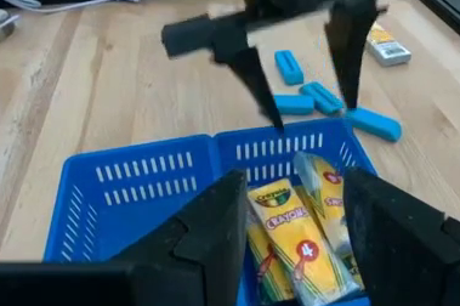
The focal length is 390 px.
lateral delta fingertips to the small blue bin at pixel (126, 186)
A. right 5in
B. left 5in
B
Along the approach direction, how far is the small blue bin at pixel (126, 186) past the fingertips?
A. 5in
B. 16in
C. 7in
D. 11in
C
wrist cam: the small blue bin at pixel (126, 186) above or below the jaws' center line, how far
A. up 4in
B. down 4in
B
